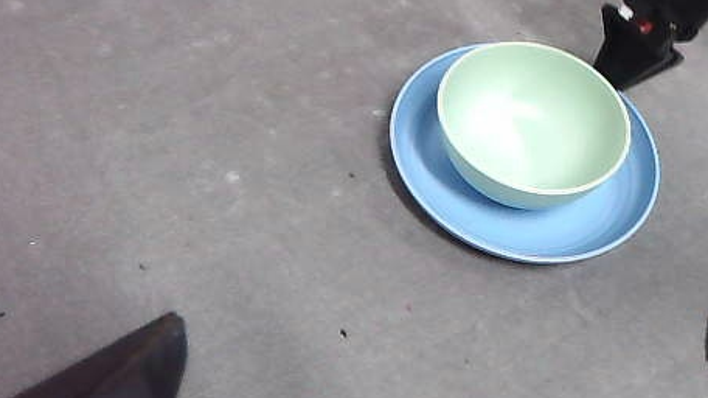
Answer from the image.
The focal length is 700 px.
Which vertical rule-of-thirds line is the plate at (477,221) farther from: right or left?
Left

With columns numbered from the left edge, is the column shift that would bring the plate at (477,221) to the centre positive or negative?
Negative

